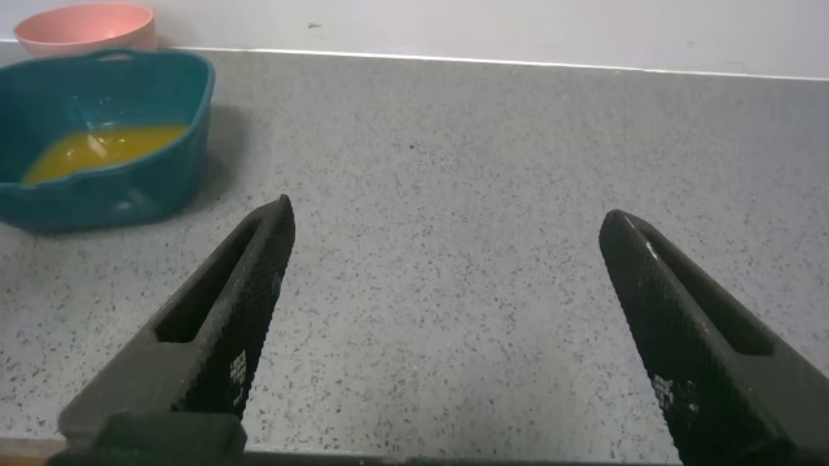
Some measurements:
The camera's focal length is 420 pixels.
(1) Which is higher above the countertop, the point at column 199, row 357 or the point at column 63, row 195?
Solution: the point at column 199, row 357
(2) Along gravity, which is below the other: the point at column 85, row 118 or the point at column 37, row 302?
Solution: the point at column 37, row 302
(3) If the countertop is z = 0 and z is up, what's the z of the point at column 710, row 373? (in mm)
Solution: 187 millimetres
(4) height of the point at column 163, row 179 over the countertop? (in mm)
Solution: 41 millimetres
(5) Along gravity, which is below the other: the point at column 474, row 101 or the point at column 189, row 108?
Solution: the point at column 474, row 101
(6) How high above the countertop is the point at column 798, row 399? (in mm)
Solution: 193 millimetres
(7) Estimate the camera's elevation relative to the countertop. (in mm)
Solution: 256 millimetres
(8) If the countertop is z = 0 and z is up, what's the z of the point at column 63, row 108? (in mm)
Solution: 37 millimetres
